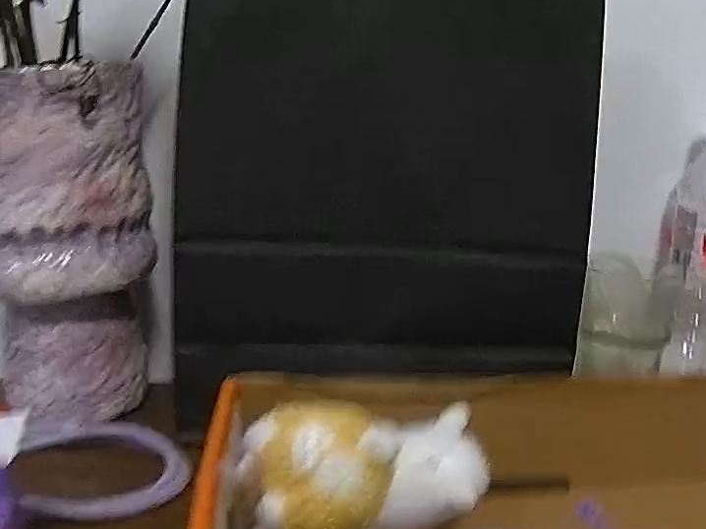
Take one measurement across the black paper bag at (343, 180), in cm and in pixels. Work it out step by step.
True size ≈ 24.5 cm
Opposite edges: (175, 171), (591, 195)
Apparent size = √((591 - 175)² + (195 - 171)²) = 417 px
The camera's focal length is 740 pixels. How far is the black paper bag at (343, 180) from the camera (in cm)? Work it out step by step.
Distance = focal length × true size / apparent size = 740 × 24.5 / 417 = 43.5 cm
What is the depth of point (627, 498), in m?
0.413
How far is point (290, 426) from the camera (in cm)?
27.9
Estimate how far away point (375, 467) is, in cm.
28.0
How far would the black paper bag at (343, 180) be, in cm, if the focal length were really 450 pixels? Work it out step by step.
Distance = focal length × true size / apparent size = 450 × 24.5 / 417 = 26.4 cm
